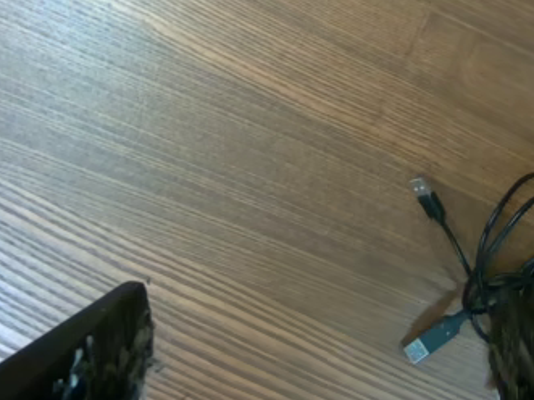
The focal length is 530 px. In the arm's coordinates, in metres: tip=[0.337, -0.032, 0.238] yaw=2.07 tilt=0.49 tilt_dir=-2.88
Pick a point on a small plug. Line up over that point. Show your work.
Small plug: pixel (429, 341)
Where the gripper would land: (278, 190)
Offset right in the picture ≈ 0.104 m
Offset up in the picture ≈ -0.103 m
Picture right, in the arm's axes = (cos(yaw), sin(yaw)) = (cos(2.07), sin(2.07)) = (-0.479, 0.878)
Picture up, in the arm's axes = (-sin(yaw), cos(yaw)) = (-0.878, -0.479)
Move = offset right × picture right + offset up × picture up = 0.104 × (-0.479, 0.878) + (-0.103) × (-0.878, -0.479) = (0.041, 0.141) m
Target = tip + move = (0.337, -0.032) + (0.041, 0.141) = (0.378, 0.109) m
Distance to move = √(0.041² + 0.141²) = 0.147 m
Lined up to begin with (within 0.02 m)? 0.147 ≥ 0.02, so no
